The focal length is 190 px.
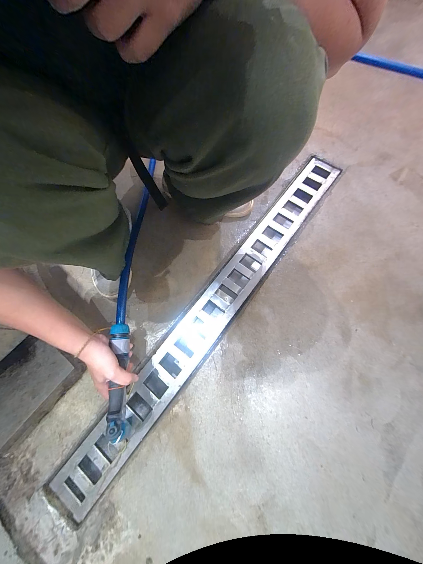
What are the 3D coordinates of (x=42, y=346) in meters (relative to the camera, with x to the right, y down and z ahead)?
(-0.363, 0.138, 0.413)

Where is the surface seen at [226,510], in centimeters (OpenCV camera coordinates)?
(2.7, 39.2, 33.1)

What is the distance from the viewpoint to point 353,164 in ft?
1.79

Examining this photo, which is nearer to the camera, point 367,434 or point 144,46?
point 144,46

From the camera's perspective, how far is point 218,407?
38.1 centimetres

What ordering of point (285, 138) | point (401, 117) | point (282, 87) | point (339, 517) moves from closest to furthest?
point (282, 87), point (285, 138), point (339, 517), point (401, 117)

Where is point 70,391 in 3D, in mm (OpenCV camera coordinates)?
(-292, 227, 401)

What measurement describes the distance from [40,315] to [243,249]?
1.354 ft

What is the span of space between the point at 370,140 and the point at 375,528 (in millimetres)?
888

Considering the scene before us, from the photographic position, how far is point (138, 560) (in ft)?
1.04

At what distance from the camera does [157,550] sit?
31.9cm

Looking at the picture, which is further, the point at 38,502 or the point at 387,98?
the point at 387,98

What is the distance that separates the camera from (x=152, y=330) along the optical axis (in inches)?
17.15

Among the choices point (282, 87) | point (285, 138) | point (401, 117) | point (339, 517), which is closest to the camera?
point (282, 87)

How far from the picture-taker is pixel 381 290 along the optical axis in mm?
434

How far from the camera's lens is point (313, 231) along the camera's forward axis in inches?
19.16

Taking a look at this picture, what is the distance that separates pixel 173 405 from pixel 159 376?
0.215ft

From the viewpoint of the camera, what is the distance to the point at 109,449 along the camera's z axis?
1.227 feet

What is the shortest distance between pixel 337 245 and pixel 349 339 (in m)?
0.22

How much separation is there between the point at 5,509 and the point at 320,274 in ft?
2.48

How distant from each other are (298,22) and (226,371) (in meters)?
0.45

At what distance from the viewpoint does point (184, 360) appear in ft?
1.39

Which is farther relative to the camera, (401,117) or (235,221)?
(401,117)
